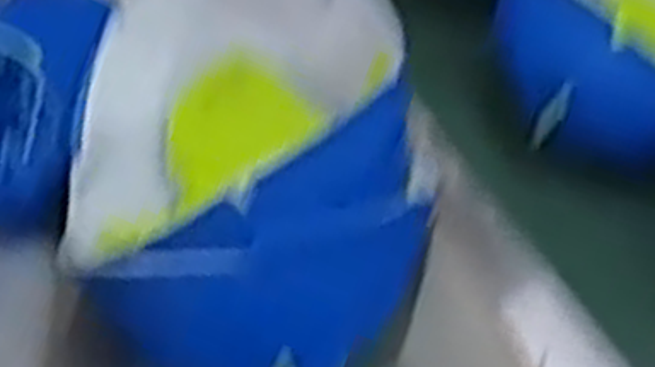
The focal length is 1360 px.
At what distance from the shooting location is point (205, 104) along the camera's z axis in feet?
2.214

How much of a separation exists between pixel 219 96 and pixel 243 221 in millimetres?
106

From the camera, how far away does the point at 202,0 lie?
710mm

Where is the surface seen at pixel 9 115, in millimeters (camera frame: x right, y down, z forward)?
(-163, -34, 725)

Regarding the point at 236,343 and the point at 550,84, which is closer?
the point at 236,343

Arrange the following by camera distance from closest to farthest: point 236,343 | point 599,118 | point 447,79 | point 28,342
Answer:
1. point 236,343
2. point 28,342
3. point 599,118
4. point 447,79

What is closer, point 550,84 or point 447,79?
point 550,84

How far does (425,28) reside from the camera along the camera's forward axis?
2.888 feet

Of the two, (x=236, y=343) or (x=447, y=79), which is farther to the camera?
(x=447, y=79)

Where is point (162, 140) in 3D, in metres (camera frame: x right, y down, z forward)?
(-0.081, -0.021, 0.684)

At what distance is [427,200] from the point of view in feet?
2.032

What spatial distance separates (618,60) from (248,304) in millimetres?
289

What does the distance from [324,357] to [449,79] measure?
300 mm

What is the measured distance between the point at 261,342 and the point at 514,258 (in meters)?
0.175

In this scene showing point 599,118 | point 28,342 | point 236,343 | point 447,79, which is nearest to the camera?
point 236,343

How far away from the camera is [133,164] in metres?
0.684

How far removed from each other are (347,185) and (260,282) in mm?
56

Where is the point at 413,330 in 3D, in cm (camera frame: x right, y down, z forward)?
(4.1, 7.0, 64.5)

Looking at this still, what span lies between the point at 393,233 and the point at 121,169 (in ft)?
0.506

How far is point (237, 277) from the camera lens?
592mm

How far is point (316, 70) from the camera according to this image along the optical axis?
0.657 metres

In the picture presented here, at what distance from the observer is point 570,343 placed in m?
0.671

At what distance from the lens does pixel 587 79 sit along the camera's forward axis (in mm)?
769
